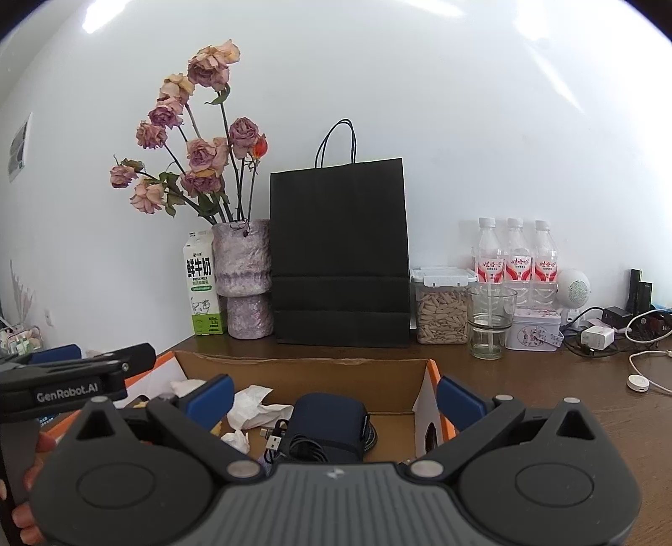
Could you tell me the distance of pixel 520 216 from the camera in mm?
533

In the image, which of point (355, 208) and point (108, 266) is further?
point (108, 266)

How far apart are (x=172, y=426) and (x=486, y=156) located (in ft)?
2.145

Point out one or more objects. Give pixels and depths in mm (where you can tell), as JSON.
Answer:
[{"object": "glass", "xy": [489, 321]}, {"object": "tin", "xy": [534, 330], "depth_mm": 454}, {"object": "crumpled tissue", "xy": [251, 403], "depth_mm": 316}, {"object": "navy pouch", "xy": [330, 420], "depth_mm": 255}, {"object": "black USB cable", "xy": [293, 445]}, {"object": "box", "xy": [293, 371], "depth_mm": 339}]

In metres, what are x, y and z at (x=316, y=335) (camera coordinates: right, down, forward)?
(-0.037, 0.060, 0.572)

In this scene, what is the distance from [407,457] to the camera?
26.5 cm

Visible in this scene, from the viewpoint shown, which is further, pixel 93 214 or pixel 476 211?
pixel 93 214

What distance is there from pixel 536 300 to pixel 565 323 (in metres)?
0.087

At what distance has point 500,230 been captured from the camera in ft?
1.743

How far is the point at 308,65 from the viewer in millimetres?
550

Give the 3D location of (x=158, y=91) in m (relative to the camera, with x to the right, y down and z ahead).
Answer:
(-0.521, -0.619, 0.642)

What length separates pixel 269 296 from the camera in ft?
2.081

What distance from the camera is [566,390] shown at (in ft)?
1.069

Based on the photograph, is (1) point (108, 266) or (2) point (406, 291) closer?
(2) point (406, 291)

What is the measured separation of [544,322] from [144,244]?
3.218ft

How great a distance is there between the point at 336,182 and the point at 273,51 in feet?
1.374

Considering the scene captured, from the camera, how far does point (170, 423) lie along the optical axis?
6.9 cm

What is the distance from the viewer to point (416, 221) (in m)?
0.591
